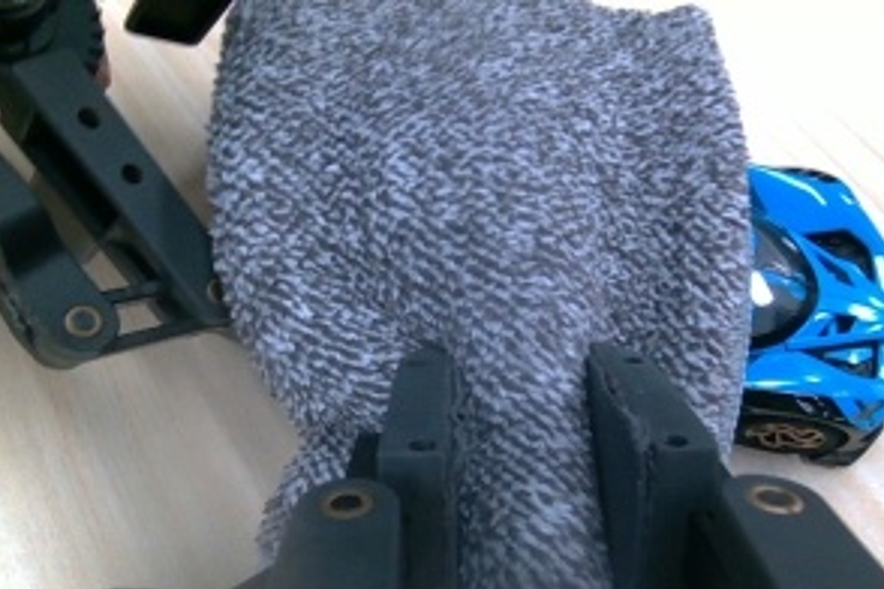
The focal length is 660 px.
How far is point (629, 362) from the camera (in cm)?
9.3
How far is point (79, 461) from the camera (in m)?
0.149
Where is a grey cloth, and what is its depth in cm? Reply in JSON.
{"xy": [479, 151], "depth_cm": 10.1}
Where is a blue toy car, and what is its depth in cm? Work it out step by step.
Position in the image: (837, 323)
Edge pixels: (827, 464), (840, 182)
Apparent span = √((840 - 827)² + (464 - 182)²) = 282 px
Physical span ≈ 6.8 cm
Depth = focal length · physical span / apparent span = 660 · 6.8 / 282 = 15.9 cm
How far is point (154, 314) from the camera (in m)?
0.119
